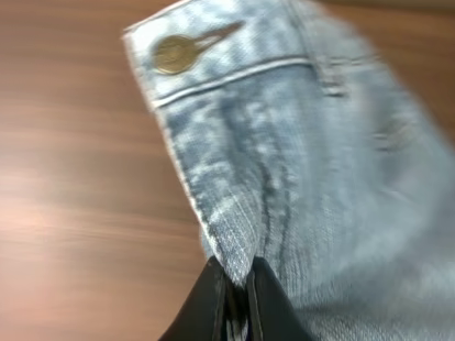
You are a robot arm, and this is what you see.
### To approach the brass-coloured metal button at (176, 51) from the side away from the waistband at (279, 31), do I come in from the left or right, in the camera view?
left

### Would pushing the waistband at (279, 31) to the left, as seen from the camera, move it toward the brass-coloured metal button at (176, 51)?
yes

